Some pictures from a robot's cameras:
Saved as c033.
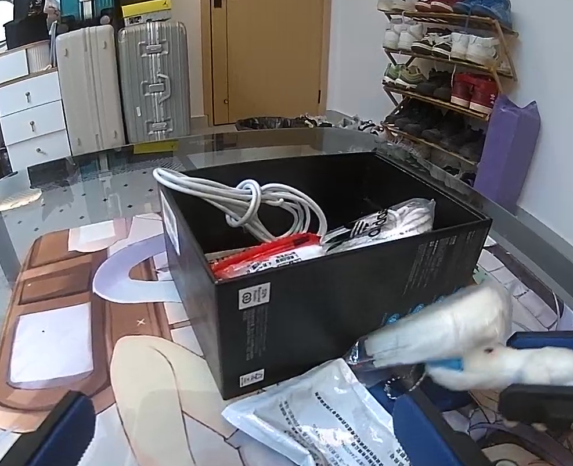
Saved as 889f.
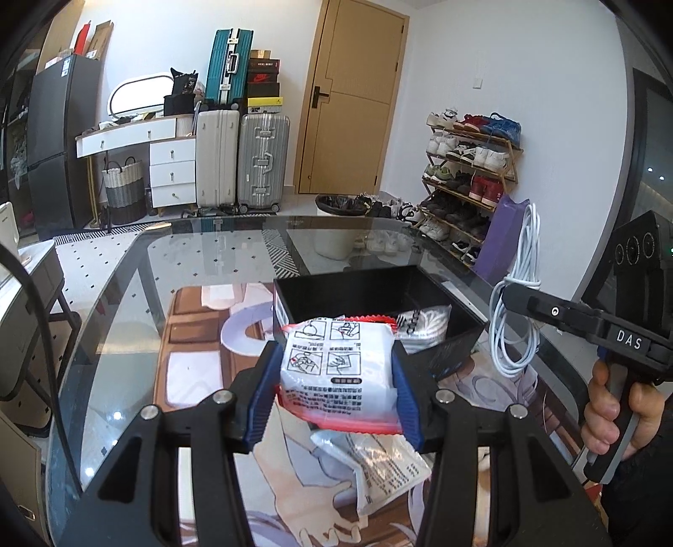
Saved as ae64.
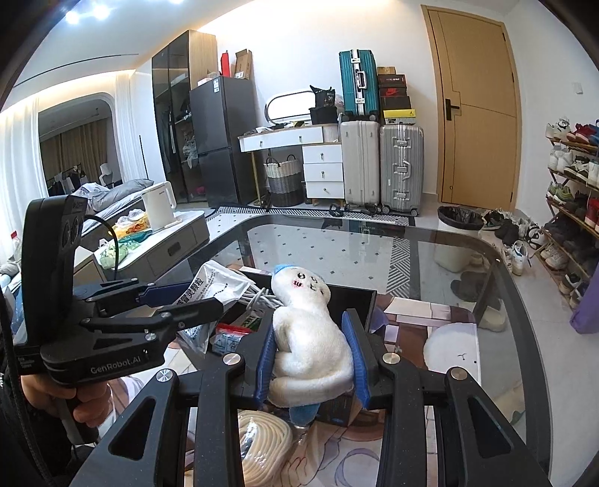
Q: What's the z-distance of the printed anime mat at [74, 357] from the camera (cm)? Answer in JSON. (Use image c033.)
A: {"estimate_cm": 16.9}
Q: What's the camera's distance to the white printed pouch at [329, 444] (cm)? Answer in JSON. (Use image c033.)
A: {"estimate_cm": 13.5}
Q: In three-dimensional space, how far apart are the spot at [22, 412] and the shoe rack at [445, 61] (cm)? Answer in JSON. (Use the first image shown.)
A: {"estimate_cm": 173.8}
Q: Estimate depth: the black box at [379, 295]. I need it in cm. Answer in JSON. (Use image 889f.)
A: {"estimate_cm": 30.0}
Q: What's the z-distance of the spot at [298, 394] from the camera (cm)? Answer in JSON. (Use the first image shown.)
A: {"estimate_cm": 15.2}
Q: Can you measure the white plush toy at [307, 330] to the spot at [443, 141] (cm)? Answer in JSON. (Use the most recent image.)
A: {"estimate_cm": 233.7}
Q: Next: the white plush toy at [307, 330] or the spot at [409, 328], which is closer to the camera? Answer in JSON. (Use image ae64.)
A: {"estimate": "white plush toy at [307, 330]"}
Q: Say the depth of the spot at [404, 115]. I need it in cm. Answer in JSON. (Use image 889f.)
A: {"estimate_cm": 211.6}
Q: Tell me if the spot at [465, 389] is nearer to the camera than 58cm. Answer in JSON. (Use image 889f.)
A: {"estimate": true}
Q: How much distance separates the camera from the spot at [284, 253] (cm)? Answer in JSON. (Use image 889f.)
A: {"estimate_cm": 44.5}
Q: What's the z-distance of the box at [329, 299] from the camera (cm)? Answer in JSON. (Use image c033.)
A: {"estimate_cm": 15.5}
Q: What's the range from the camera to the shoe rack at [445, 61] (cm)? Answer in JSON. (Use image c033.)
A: {"estimate_cm": 136.0}
